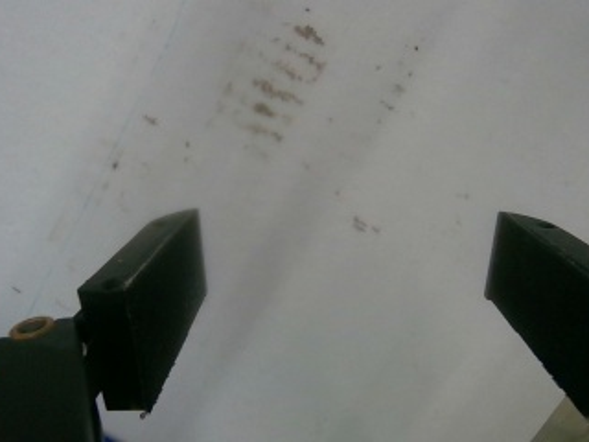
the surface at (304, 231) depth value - 9 inches
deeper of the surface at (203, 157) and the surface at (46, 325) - the surface at (203, 157)
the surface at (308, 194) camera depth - 9 inches
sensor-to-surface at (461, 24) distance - 8 inches
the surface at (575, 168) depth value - 8 inches
